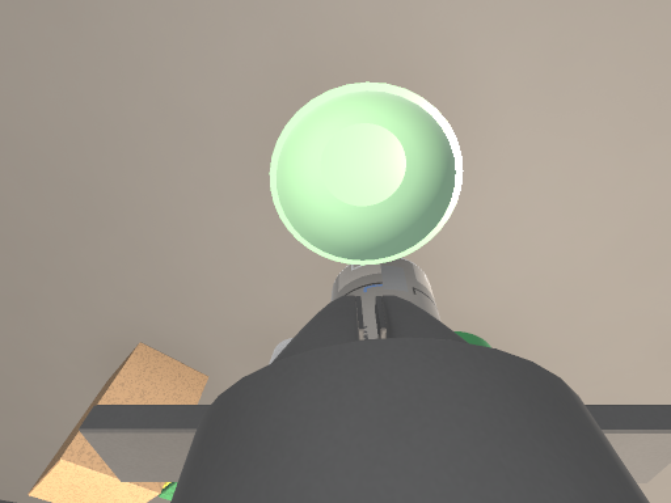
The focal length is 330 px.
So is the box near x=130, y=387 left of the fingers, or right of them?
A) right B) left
B)
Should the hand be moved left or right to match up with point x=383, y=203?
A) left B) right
B)
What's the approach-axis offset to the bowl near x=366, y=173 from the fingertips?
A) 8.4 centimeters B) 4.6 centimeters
A)
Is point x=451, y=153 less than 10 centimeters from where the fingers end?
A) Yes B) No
A)
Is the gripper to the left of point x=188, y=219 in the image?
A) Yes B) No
B)
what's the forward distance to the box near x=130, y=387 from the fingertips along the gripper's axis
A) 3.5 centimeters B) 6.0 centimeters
B)
